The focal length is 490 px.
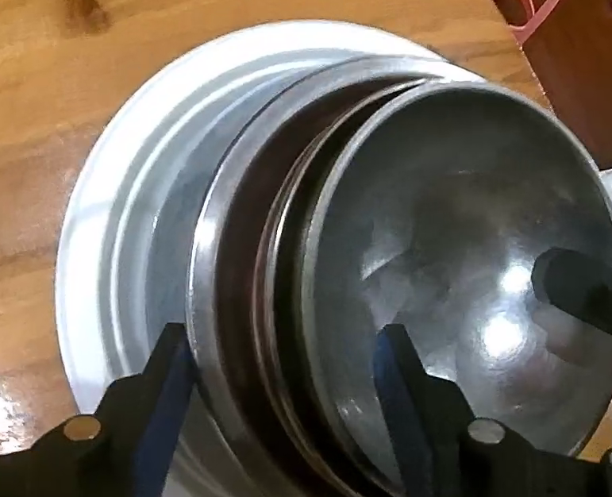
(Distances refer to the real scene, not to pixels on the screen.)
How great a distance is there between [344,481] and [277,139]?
3.42 inches

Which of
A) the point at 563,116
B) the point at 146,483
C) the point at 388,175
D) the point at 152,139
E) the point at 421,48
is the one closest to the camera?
the point at 146,483

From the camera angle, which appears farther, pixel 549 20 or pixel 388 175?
pixel 549 20

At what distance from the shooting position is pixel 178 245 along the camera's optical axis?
6.99 inches

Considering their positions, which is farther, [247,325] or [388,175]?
[388,175]

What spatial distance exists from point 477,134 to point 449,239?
3.4 cm

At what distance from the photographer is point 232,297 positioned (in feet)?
0.36

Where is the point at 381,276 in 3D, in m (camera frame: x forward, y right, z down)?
(0.143, 0.022, 0.008)

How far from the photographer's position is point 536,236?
0.15 m

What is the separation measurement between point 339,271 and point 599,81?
64.88 inches

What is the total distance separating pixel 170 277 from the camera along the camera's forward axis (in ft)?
0.57

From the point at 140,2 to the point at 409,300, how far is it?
183 mm

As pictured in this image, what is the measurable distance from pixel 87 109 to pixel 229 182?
11.2 cm

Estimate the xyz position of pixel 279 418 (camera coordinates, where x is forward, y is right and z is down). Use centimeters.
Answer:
(11.1, -0.6, 4.0)

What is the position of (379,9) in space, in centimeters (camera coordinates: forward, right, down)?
(24.5, 4.2, -13.1)

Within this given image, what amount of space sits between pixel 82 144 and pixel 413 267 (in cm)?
14.0

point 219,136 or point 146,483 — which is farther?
point 219,136

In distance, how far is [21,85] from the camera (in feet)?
0.59

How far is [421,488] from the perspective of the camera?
0.07 m

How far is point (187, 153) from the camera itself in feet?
0.59

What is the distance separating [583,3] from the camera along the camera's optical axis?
1.43 meters

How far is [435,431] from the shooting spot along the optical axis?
0.08 meters

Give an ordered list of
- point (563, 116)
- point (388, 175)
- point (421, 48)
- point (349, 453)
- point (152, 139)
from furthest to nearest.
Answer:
point (563, 116)
point (421, 48)
point (152, 139)
point (388, 175)
point (349, 453)
